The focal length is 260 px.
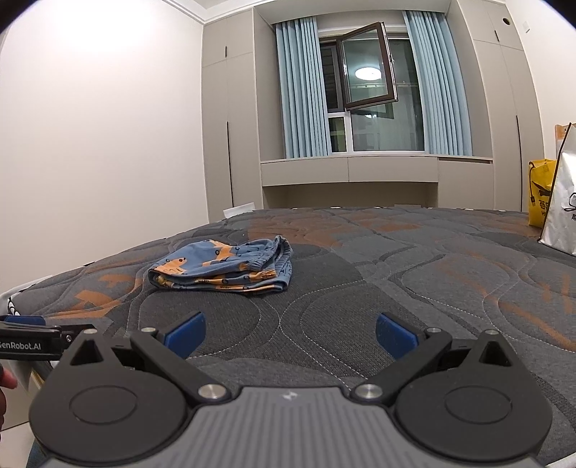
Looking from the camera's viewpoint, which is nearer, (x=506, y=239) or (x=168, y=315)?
(x=168, y=315)

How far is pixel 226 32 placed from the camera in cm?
180.0

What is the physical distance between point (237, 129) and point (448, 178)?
1682 millimetres

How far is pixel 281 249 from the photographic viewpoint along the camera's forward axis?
459 mm

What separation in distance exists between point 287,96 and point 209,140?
0.844 meters

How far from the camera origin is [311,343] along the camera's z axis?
25.6 cm

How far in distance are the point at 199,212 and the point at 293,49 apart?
1827 millimetres

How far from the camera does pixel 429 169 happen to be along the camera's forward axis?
166.5cm

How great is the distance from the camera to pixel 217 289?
38.2 centimetres

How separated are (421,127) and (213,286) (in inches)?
106.94

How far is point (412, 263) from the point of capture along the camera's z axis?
1.545ft

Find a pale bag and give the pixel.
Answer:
(562, 201)

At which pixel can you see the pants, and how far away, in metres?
[224, 270], 0.390 metres

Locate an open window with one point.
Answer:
(367, 68)

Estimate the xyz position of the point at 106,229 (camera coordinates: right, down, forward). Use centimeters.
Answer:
(-114.5, -11.5, 135.2)

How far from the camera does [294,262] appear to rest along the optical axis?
524mm

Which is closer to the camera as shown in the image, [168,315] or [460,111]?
[168,315]

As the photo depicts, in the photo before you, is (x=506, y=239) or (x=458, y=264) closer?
(x=458, y=264)

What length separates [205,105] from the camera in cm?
205.6

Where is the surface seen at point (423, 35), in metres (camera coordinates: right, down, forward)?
(1.220, -2.003, 1.690)
